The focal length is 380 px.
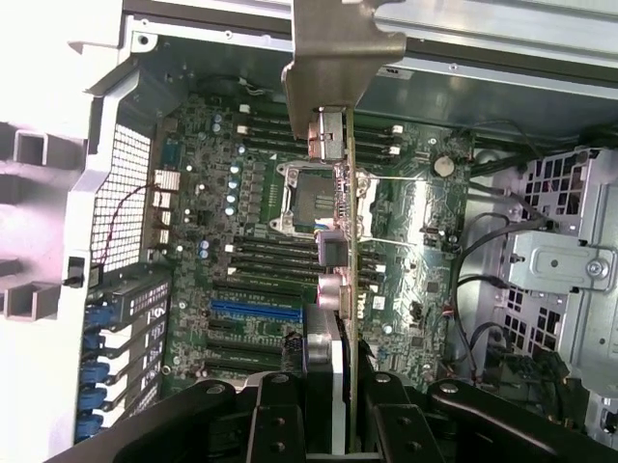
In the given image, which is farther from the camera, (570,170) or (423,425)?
(570,170)

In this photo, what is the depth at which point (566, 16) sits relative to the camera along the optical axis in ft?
1.278

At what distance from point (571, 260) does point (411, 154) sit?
166 mm

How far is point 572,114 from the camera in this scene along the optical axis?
28.3cm

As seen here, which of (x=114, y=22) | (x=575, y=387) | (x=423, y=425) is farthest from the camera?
(x=575, y=387)

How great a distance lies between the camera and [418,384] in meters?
0.393

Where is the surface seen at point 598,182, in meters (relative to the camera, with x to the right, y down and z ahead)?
(0.236, -0.043, 0.306)

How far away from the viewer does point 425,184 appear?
1.239ft

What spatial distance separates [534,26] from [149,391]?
1.743ft

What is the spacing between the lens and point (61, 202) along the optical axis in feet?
1.278

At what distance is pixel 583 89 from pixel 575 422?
256 mm

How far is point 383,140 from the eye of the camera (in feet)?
1.222

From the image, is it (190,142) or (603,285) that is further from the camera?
(190,142)

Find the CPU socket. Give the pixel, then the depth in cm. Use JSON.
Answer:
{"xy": [301, 198], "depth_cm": 37.8}

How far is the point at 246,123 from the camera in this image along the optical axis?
0.367 meters

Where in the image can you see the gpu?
(340, 290)

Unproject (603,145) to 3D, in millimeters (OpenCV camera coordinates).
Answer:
(246, -76, 313)

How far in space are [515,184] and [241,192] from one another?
28.5 centimetres

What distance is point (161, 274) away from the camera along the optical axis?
1.193 feet
